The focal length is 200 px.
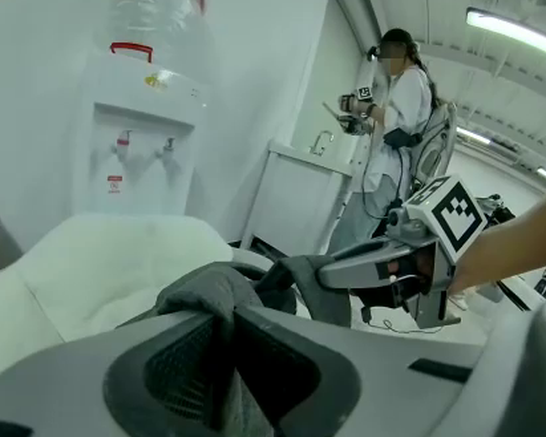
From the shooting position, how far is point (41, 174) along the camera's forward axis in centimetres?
37.5

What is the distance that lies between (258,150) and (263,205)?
0.35 metres

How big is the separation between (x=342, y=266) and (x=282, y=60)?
1301 millimetres

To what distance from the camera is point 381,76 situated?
2.97 meters

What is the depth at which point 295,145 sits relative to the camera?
1.67 metres

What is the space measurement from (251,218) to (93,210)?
3.481 feet

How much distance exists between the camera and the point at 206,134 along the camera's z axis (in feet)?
2.79

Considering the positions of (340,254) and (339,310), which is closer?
(339,310)

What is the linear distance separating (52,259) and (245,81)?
1067 mm

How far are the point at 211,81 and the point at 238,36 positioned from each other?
0.29 metres

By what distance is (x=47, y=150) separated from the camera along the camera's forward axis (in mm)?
366

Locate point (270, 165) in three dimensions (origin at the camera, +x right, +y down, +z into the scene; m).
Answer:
(-0.011, -0.339, 1.266)

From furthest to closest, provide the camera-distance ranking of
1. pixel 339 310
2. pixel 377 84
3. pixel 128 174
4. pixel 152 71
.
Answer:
pixel 377 84 → pixel 128 174 → pixel 152 71 → pixel 339 310

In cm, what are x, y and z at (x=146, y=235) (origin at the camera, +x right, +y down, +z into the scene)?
(-25.3, 3.8, 35.3)

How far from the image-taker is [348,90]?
228.9cm

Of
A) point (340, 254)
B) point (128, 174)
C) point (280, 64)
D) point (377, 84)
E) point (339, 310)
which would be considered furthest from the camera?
point (377, 84)

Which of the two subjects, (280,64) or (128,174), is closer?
(128,174)

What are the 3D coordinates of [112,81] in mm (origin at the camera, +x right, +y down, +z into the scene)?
(-296, -270, 258)

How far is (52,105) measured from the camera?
32.7 centimetres

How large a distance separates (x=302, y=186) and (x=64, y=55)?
3.973 ft

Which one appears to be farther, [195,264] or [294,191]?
[294,191]

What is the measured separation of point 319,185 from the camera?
1.11m

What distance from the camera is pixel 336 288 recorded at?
22.6 centimetres
